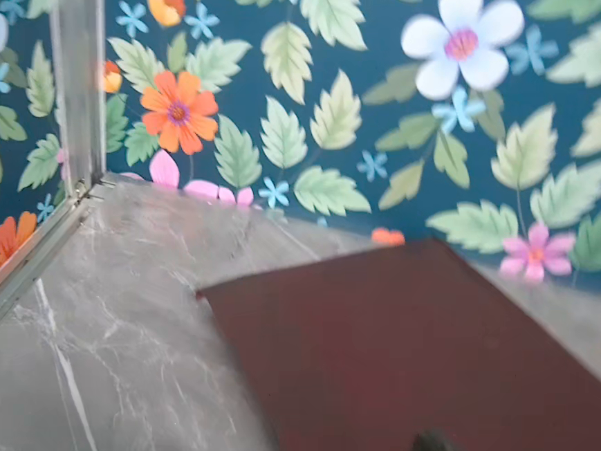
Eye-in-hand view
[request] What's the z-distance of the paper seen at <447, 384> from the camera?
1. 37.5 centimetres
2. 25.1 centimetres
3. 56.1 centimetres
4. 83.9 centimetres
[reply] 1
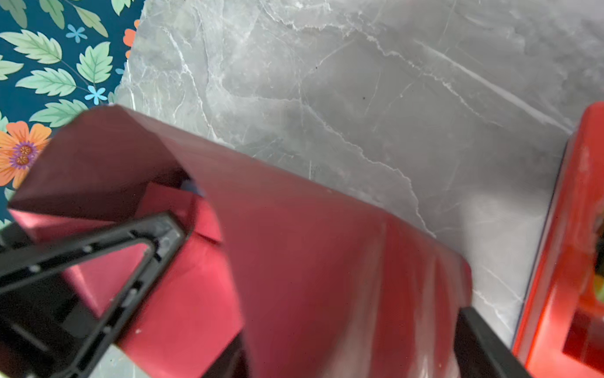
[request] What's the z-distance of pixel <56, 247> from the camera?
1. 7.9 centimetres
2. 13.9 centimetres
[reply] 2
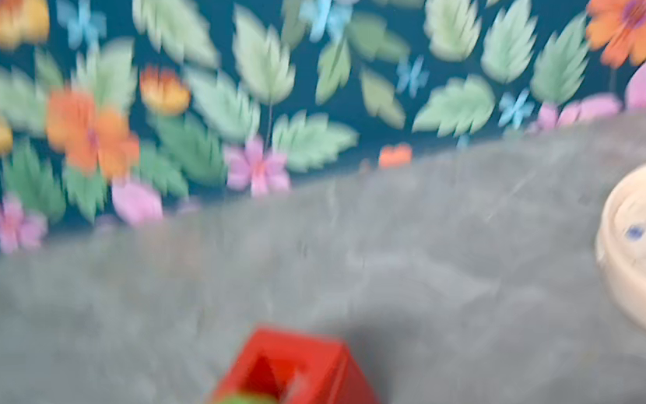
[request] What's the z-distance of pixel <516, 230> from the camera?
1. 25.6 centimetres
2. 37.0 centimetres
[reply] 2
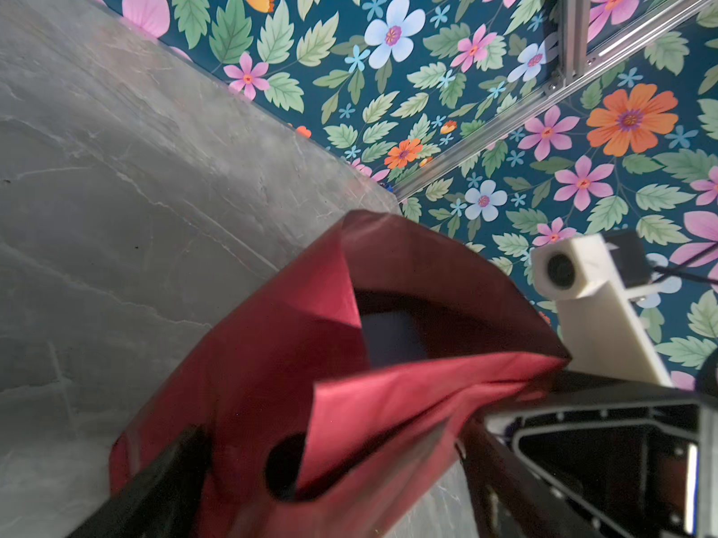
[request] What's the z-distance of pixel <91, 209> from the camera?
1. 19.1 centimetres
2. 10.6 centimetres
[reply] 1
